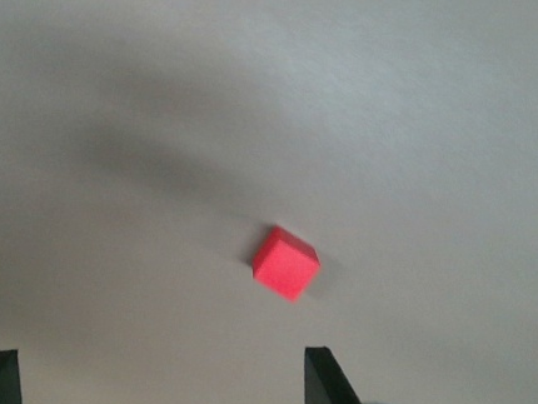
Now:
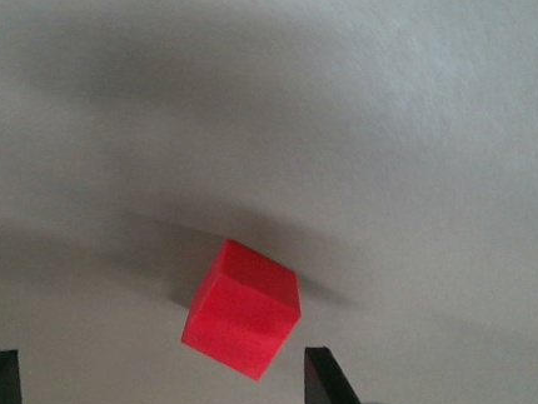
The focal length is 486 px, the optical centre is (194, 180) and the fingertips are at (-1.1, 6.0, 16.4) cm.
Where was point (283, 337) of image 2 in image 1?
[309, 276]
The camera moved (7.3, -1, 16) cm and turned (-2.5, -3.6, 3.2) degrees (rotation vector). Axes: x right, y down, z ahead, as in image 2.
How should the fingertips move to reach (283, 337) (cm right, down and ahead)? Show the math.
In image 1: (309, 276)
Lens distortion: small
Without the rotation = (309, 276) rotated by (2.5, 3.6, -3.2) degrees = (345, 248)
Parallax in y = 248 - 337 = -89 px
Pixels from centre = 248 - 180 = 68 px
Depth = (focal length · move down - pixels from centre · move ahead) / parallax = (486 · (-1) - 68 · 16) / (-89) = (-486 - 1088) / (-89) = -1574 / (-89) = 17.7 cm
Right of the camera = (x - centre x) · depth / focal length = (283 - 194) · 17.7 / 486 = 3.2 cm
Down from the camera = (y - centre y) · depth / focal length = (337 - 180) · 17.7 / 486 = 5.7 cm
Offset = (right, down, depth) - fingertips = (3.2, 5.7, 17.7) - (-1.1, 6.0, 16.4) = (4.3, -0.3, 1.3) cm
Between the fingers? maybe
